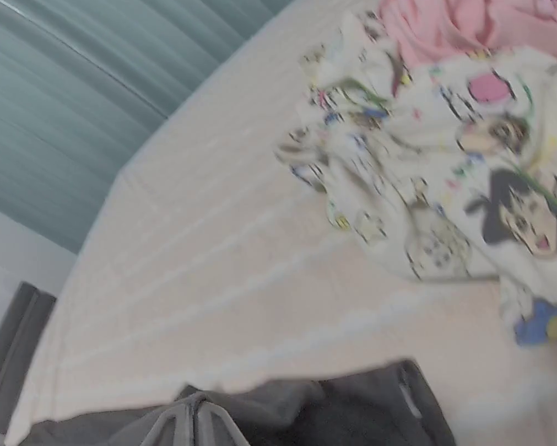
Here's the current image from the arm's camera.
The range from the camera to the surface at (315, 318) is 21.2 centimetres.
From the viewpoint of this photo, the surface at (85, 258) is 83.7 centimetres away.
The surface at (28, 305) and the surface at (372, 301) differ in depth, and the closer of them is the surface at (372, 301).
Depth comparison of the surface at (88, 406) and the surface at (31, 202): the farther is the surface at (31, 202).
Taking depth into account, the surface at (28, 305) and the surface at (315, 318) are 244.2 centimetres apart.
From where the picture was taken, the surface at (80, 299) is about 60.9 centimetres away.
